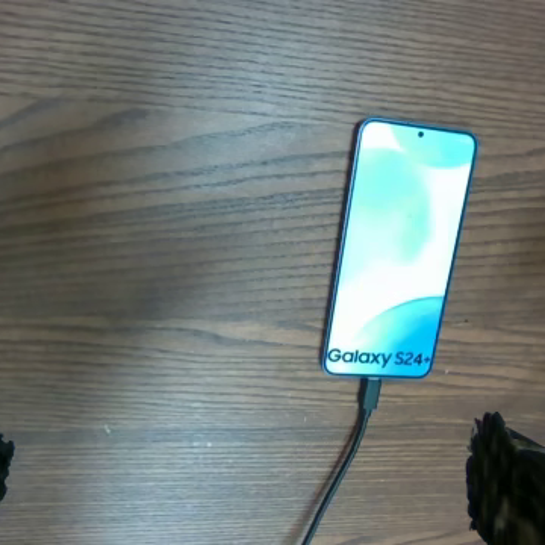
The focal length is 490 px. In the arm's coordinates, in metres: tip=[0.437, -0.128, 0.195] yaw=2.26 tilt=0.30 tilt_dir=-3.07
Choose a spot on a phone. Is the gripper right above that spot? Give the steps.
Phone: pixel (412, 168)
Where the gripper would land: (180, 260)
Offset right in the image: about 0.135 m
Offset up in the image: about 0.054 m
Image right, in the arm's axes = (cos(yaw), sin(yaw)) = (cos(2.26), sin(2.26)) = (-0.636, 0.772)
Image up, in the arm's axes = (-sin(yaw), cos(yaw)) = (-0.772, -0.636)
Move = offset right * image right + offset up * image up = 0.135 * (-0.636, 0.772) + 0.054 * (-0.772, -0.636) = (-0.128, 0.070) m
Goal = tip + move = (0.437, -0.128) + (-0.128, 0.070) = (0.309, -0.058) m
Length of the move = sqrt((-0.128)^2 + 0.070^2) = 0.146 m
Lined up (within 0.02 m)? 0.146 >= 0.02, so no
